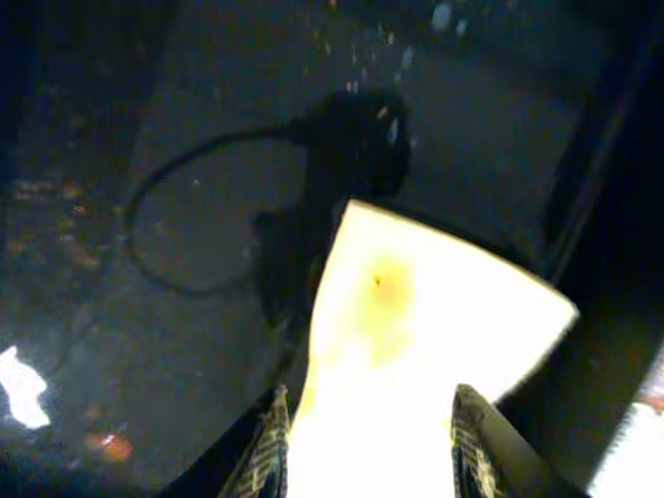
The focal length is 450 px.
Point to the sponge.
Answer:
(412, 318)

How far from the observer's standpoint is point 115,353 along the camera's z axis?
14.2cm

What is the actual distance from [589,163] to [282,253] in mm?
93

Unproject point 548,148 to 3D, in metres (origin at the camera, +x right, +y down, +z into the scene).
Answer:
(0.062, -0.029, 0.123)

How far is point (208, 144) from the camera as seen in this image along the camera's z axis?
0.127 meters

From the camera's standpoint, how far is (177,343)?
0.141 meters

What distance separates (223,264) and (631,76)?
12.7 centimetres

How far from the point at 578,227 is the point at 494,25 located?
0.062 m

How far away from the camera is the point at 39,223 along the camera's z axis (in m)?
0.133

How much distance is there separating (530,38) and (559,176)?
0.127 feet

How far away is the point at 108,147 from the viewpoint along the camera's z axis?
0.128 meters

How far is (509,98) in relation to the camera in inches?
4.72

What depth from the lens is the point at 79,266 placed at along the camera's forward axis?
5.35 inches

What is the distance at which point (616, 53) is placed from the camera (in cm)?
11.6

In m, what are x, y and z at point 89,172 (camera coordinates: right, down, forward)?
(-0.067, -0.021, 0.130)

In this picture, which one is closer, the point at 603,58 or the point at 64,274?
the point at 603,58
